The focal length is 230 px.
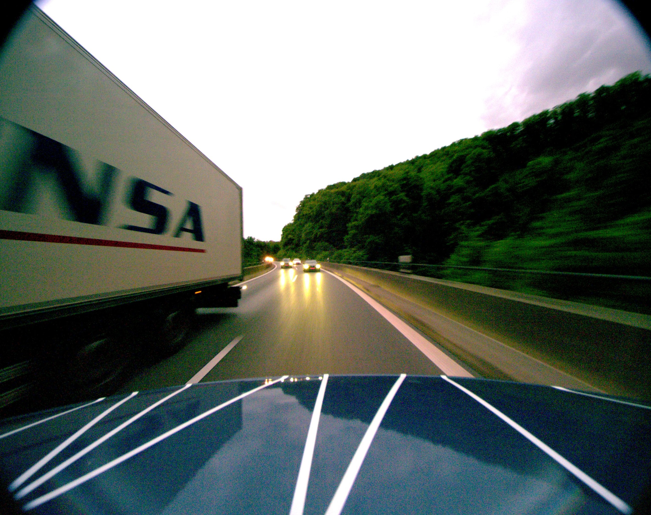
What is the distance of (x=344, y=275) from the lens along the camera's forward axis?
18157 mm

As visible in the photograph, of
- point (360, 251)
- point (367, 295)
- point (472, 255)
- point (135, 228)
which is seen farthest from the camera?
point (360, 251)

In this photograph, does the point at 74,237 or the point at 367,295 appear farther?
the point at 367,295

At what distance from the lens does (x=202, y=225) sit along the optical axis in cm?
484

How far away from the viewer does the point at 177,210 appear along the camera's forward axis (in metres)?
4.02

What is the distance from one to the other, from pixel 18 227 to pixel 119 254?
96 cm

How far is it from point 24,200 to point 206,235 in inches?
118

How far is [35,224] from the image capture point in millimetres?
2029

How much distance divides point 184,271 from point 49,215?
84.5 inches

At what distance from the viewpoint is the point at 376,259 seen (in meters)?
66.0

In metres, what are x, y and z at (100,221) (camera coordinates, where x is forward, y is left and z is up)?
(2.62, 2.59, 0.44)

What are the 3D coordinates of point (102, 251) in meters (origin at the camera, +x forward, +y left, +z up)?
(2.63, 2.58, 0.10)

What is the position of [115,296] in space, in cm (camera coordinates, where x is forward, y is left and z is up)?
(280, 259, -44)

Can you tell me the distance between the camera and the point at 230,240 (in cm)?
622

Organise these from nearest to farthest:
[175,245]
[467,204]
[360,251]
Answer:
[175,245] → [360,251] → [467,204]

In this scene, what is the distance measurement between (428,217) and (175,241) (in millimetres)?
78235

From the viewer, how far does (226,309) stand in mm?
7050

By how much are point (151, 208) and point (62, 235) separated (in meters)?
1.27

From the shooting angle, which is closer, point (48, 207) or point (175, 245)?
point (48, 207)

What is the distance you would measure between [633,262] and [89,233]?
14834 millimetres

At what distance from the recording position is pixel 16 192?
1.91 meters

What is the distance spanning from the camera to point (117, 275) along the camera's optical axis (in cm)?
283

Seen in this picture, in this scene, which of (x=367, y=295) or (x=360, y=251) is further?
(x=360, y=251)
